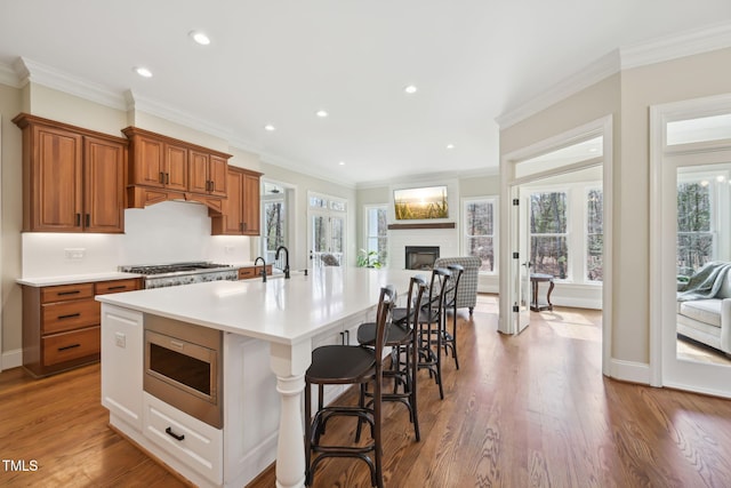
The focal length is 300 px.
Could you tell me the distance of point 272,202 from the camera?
23.8 ft

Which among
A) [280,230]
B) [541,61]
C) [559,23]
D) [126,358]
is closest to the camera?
[126,358]

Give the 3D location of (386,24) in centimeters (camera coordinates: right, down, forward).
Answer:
(16, -162, 224)

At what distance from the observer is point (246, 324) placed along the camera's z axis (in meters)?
1.27

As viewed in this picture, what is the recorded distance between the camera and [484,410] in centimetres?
217

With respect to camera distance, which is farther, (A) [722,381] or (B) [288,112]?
(B) [288,112]

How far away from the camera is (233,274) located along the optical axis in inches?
165

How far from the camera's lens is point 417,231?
747cm

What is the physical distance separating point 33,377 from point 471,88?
495 centimetres

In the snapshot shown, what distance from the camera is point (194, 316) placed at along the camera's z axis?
138cm

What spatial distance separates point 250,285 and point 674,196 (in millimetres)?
3449

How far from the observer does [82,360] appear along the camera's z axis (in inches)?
114

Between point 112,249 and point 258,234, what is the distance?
1.94 meters

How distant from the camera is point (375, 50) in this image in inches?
101

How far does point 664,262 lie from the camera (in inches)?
96.6

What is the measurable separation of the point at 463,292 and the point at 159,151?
4505mm

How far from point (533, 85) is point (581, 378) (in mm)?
2850

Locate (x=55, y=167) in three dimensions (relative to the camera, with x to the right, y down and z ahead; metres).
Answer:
(-2.98, -0.73, 2.92)

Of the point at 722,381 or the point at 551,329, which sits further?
the point at 551,329

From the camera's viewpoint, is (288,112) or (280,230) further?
(280,230)

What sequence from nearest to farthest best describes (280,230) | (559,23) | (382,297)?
(382,297)
(559,23)
(280,230)

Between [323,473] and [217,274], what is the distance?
10.0ft

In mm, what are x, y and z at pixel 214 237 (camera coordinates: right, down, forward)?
(-2288, -104, 4590)
